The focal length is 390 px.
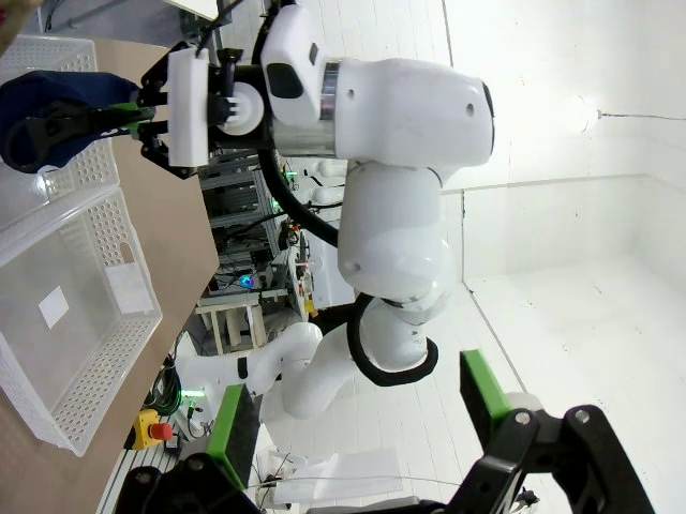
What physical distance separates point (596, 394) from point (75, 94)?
3.657m

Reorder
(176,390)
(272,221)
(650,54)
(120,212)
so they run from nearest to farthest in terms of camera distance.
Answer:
(120,212) → (176,390) → (272,221) → (650,54)

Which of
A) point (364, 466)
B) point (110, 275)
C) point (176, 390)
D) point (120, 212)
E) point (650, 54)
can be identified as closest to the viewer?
point (120, 212)

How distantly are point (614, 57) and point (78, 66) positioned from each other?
5.004m

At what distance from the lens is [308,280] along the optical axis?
2683 mm

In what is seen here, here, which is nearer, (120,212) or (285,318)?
(120,212)

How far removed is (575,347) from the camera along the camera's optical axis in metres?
3.273

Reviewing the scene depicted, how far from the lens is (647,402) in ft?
7.911

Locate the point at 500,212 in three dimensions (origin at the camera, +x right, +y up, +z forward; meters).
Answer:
(1.828, 0.594, 4.283)

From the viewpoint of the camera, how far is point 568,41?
329.2 cm

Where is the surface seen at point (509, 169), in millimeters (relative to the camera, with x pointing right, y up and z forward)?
(1880, 1061, 4056)

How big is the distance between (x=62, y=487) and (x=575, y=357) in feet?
12.665

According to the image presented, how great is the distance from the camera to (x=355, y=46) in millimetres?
3567

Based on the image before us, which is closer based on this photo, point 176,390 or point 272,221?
point 176,390

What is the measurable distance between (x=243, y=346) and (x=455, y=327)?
224.3 centimetres

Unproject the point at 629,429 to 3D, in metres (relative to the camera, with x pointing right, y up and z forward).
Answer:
(2.259, -1.317, 2.273)

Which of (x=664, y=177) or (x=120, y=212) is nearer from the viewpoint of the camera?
(x=120, y=212)

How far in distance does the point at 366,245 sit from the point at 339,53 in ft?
12.870

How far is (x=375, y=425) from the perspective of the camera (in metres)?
3.120

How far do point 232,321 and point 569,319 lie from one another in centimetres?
335.0

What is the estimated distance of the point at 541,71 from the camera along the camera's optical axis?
137.84 inches

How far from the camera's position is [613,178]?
3.925 meters

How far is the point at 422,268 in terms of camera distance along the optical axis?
1.087ft
